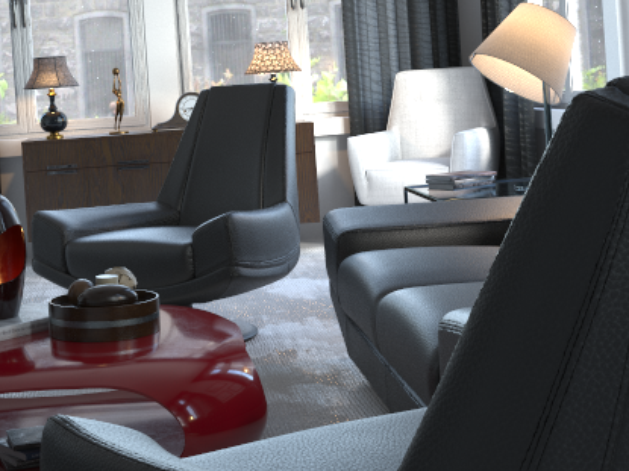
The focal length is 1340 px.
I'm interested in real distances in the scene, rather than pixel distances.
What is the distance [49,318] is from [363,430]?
4.22 ft

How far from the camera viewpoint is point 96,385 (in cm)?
261

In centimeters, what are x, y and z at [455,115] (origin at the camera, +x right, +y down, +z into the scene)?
(68, -58, 661)

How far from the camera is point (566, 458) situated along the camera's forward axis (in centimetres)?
118

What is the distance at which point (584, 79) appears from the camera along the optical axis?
5.86m

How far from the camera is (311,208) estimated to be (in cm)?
647

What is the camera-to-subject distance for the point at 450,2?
6.84m

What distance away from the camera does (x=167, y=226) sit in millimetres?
4578

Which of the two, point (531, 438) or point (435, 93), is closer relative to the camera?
point (531, 438)

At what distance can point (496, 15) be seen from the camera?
6533 mm

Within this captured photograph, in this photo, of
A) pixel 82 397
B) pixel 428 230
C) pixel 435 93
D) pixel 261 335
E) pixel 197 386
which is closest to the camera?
pixel 197 386

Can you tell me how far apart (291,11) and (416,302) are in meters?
4.25

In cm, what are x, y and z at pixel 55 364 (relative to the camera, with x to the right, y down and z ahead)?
(-52, 26, 269)

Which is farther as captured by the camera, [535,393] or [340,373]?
[340,373]

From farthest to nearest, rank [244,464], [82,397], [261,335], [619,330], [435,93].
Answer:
[435,93]
[261,335]
[82,397]
[244,464]
[619,330]

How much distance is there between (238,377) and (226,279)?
122 cm

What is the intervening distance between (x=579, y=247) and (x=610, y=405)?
14 cm

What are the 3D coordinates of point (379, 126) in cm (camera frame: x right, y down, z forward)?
(33, -55, 684)

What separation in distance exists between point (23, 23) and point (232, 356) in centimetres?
422

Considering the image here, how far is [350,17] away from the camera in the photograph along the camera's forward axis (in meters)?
6.74

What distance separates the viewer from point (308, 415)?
11.0 feet

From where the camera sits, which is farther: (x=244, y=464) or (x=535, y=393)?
(x=244, y=464)

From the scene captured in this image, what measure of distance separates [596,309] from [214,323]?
6.62 feet
